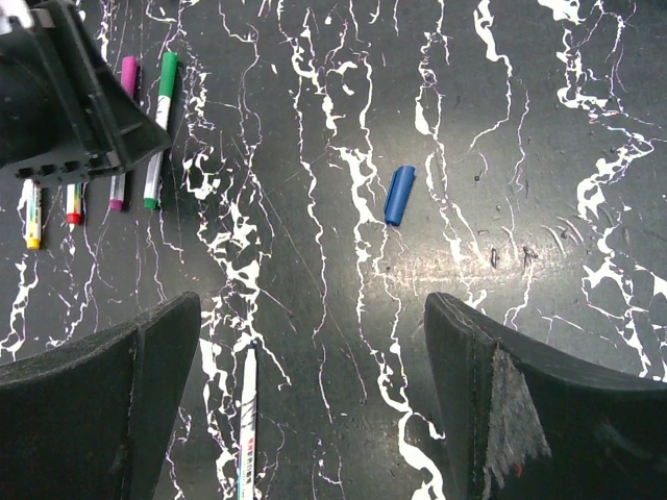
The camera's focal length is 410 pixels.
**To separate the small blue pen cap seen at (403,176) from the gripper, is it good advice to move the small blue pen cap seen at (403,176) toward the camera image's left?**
no

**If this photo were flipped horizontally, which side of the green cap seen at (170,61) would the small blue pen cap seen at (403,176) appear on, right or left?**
left

